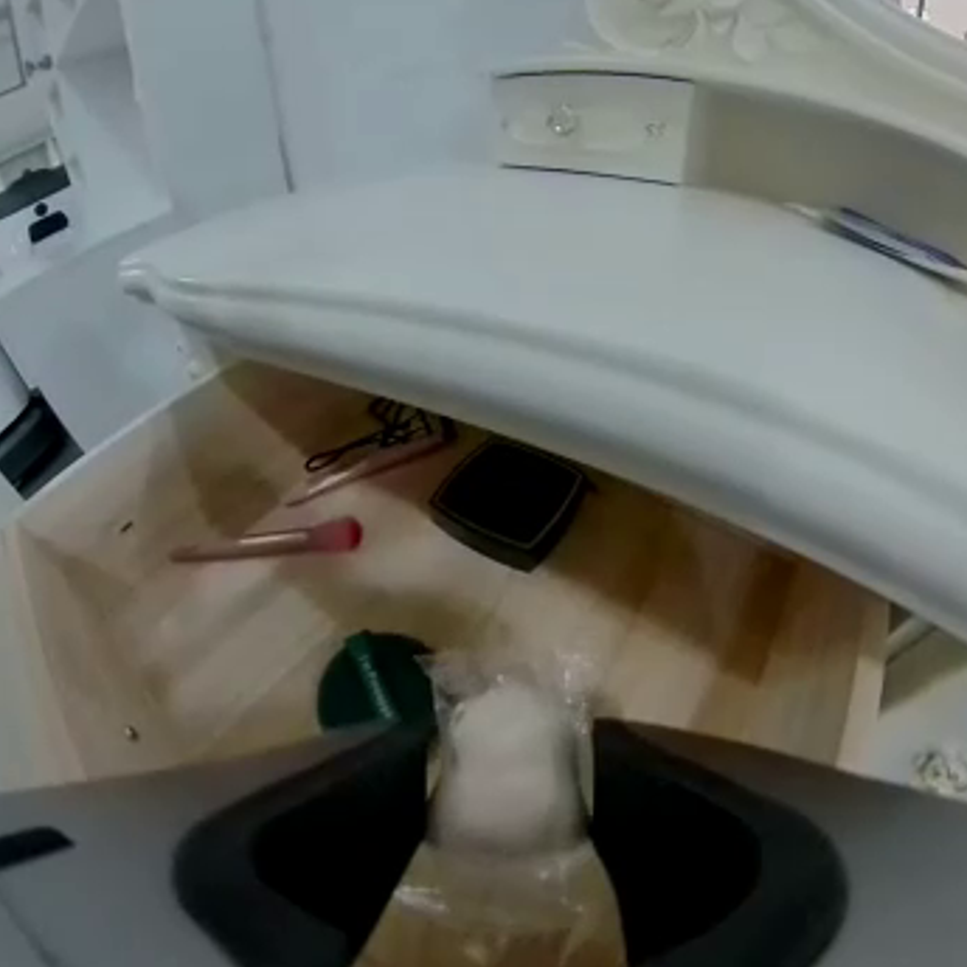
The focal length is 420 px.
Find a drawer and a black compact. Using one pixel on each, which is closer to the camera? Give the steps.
Drawer: at (125, 594), depth ≈ 19.1 cm
Black compact: at (507, 507), depth ≈ 21.1 cm
Compare the depths: 19.1 < 21.1
Answer: drawer
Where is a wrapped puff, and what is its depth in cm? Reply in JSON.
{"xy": [518, 799], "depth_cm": 8.6}
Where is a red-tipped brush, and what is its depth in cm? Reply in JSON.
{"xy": [265, 541], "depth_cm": 21.2}
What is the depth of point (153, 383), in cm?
66.4
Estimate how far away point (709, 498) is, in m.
0.078
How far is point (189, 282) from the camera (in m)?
0.136
